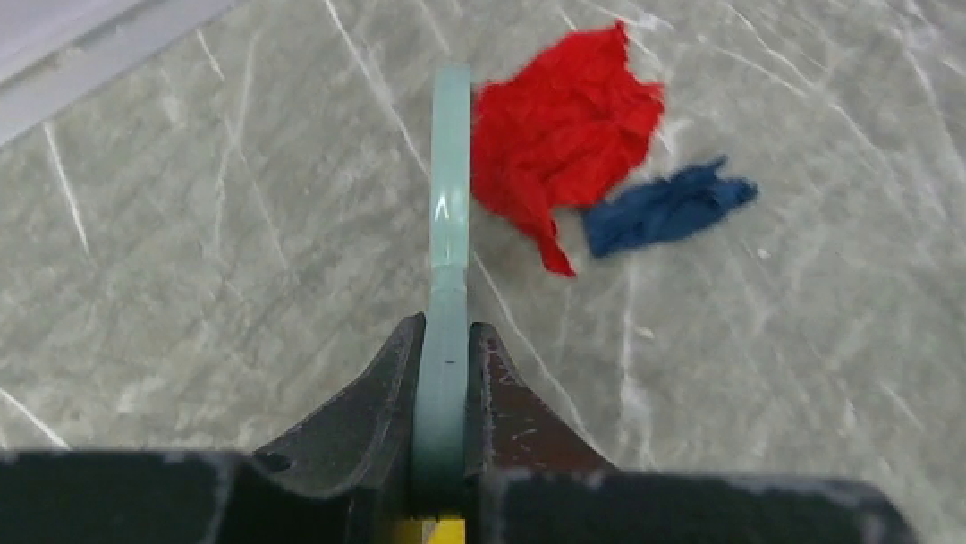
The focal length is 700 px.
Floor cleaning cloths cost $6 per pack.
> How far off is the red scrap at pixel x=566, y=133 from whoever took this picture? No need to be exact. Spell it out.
thirty-two centimetres
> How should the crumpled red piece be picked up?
Pinch a raised fold gently and lift it straight up.
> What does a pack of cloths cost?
$6
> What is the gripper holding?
A long pale green object
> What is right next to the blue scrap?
The red scrap
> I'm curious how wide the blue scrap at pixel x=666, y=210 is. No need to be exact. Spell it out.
three centimetres
